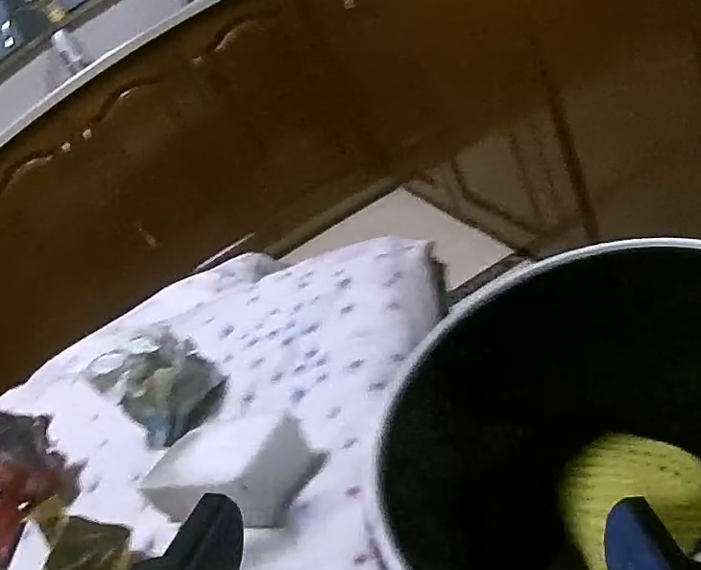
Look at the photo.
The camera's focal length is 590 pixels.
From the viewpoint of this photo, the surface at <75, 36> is 69.7 in away.
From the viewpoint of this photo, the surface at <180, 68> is 58.2 in away.
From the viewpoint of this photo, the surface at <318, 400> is 12.3 in away.
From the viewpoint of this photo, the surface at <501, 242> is 49.3 in away.
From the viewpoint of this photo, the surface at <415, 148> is 55.1 in away.
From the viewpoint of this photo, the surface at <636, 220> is 28.0 in away.
